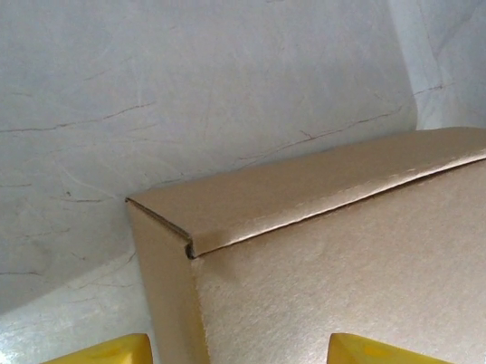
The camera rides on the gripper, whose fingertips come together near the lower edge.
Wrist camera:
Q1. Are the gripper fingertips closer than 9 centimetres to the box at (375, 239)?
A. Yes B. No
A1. A

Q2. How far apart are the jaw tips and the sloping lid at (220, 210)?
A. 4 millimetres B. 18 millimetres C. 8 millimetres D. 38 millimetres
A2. D

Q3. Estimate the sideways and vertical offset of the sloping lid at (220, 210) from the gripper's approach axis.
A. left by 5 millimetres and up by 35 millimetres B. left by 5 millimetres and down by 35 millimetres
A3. A

